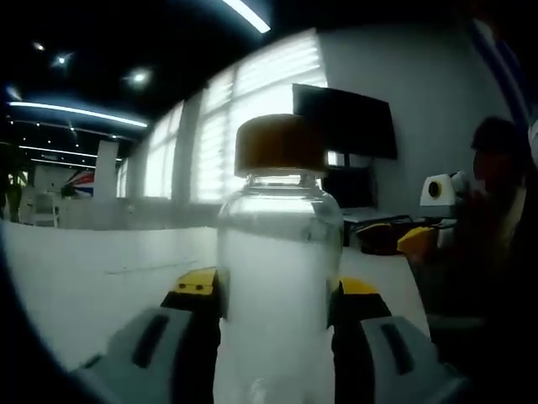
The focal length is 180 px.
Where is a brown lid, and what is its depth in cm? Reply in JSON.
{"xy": [271, 140], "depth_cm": 7.4}
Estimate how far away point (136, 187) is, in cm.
360.6
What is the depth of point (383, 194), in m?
1.032
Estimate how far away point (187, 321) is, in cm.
5.2
